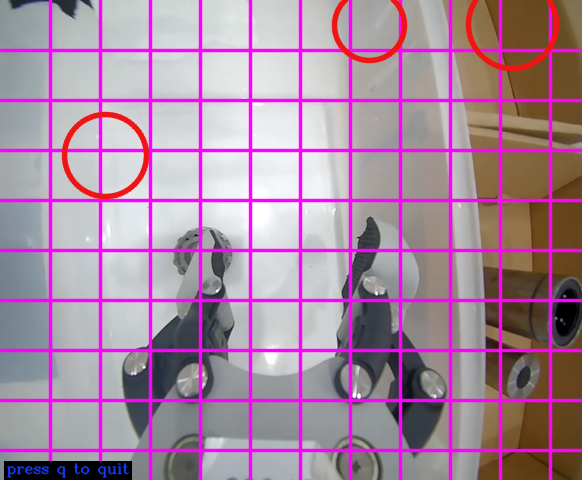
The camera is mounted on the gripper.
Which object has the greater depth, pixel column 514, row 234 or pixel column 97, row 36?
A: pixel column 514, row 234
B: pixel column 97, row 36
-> A: pixel column 514, row 234
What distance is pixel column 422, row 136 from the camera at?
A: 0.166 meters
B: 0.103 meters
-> B: 0.103 meters
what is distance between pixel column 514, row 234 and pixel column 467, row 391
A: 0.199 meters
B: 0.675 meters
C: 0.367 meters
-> A: 0.199 meters
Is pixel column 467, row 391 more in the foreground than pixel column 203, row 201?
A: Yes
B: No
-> A: Yes
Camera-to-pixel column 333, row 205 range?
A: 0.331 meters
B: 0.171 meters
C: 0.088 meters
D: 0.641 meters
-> B: 0.171 meters
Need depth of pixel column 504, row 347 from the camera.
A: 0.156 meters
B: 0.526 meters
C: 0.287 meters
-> A: 0.156 meters
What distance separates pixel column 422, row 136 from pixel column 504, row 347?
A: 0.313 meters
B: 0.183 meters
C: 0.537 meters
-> B: 0.183 meters
